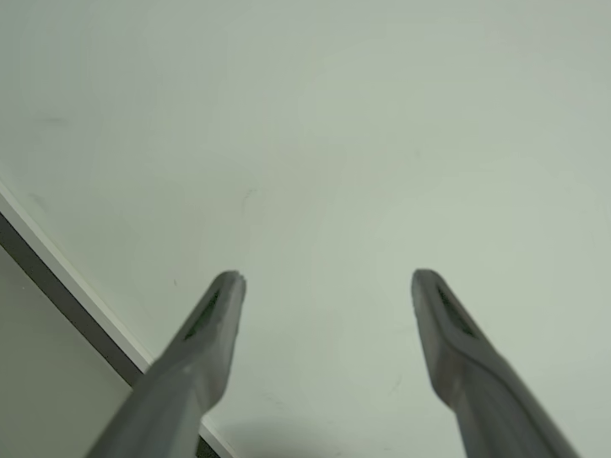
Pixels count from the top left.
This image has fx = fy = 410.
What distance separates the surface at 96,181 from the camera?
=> 59.4 centimetres
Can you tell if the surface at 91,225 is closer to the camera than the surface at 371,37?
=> no
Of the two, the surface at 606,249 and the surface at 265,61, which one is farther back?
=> the surface at 606,249
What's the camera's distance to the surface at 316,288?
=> 65.9 centimetres
